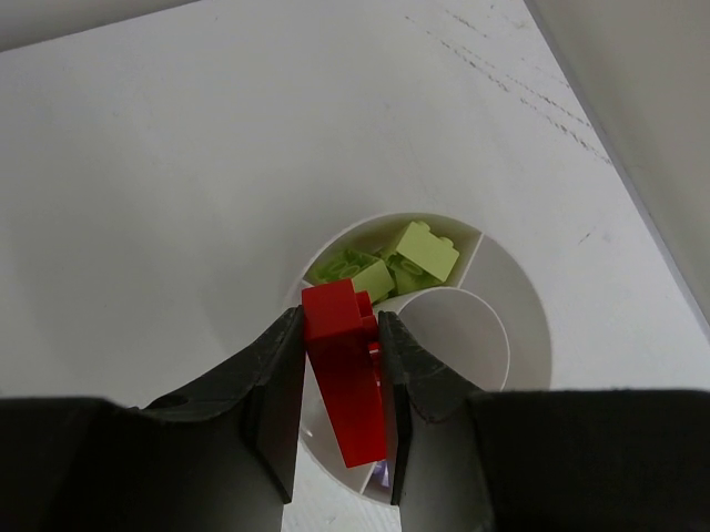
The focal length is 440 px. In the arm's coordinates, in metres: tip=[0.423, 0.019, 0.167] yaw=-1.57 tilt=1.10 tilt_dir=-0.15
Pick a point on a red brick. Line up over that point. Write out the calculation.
Red brick: at (346, 377)
Where the gripper would land: (341, 319)
Offset right in the picture ≈ 0.000 m
Offset up in the picture ≈ -0.019 m
Picture right, in the arm's axes = (cos(yaw), sin(yaw)) = (cos(-1.57), sin(-1.57)) = (0.001, -1.000)
Picture up, in the arm's axes = (-sin(yaw), cos(yaw)) = (1.000, 0.001)
Move = offset right * picture right + offset up * picture up = 0.000 * (0.001, -1.000) + (-0.019) * (1.000, 0.001) = (-0.019, 0.000) m
New position = tip + move = (0.423, 0.019) + (-0.019, 0.000) = (0.404, 0.019) m
Distance to move = sqrt((-0.019)^2 + 0.000^2) = 0.019 m
Lined up before moving (within 0.02 m)? 0.019 < 0.02, so yes
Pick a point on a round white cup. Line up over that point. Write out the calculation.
Round white cup: at (521, 333)
Where the gripper would land: (341, 319)
Offset right in the picture ≈ 0.121 m
Offset up in the picture ≈ 0.000 m
Picture right, in the arm's axes = (cos(yaw), sin(yaw)) = (cos(-1.57), sin(-1.57)) = (0.001, -1.000)
Picture up, in the arm's axes = (-sin(yaw), cos(yaw)) = (1.000, 0.001)
Move = offset right * picture right + offset up * picture up = 0.121 * (0.001, -1.000) + 0.000 * (1.000, 0.001) = (0.000, -0.121) m
New position = tip + move = (0.423, 0.019) + (0.000, -0.121) = (0.423, -0.102) m
Distance to move = sqrt(0.000^2 + (-0.121)^2) = 0.121 m
Lined up before moving (within 0.02 m)? 0.121 >= 0.02, so no
